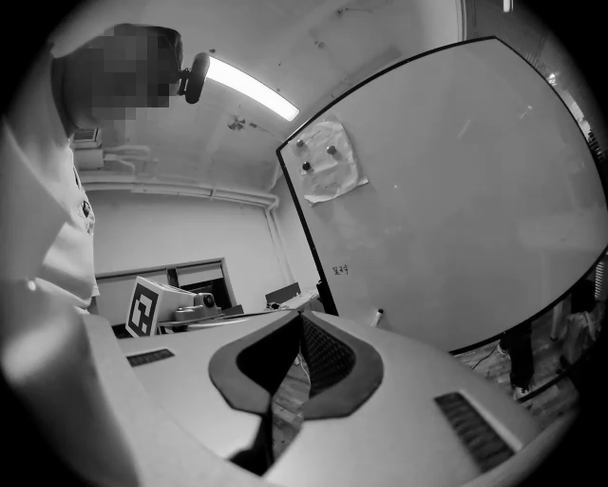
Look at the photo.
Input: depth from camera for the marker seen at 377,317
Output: 14 in
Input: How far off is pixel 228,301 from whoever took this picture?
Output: 83 in
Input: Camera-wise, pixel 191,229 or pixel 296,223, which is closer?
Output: pixel 191,229
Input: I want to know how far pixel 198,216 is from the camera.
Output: 80 in
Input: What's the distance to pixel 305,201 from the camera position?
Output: 19 in
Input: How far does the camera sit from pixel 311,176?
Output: 18 in
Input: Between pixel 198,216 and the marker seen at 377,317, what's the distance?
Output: 104 in
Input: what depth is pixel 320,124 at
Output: 17 in
